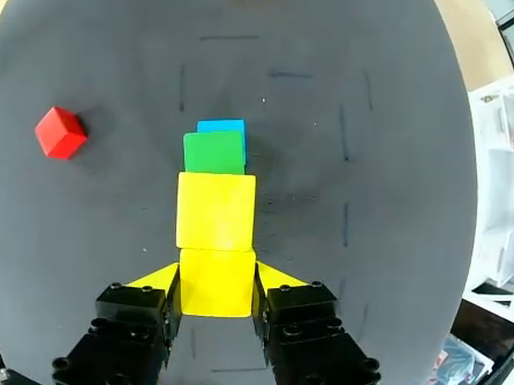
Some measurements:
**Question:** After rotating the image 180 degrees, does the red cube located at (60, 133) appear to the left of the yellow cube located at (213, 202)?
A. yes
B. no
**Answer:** B

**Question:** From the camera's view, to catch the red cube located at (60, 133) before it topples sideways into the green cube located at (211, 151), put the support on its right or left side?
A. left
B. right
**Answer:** B

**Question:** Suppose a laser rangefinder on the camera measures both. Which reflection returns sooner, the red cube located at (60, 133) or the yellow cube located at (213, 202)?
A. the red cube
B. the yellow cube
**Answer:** B

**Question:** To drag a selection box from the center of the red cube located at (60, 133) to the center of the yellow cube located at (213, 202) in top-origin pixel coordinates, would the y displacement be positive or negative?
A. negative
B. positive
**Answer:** B

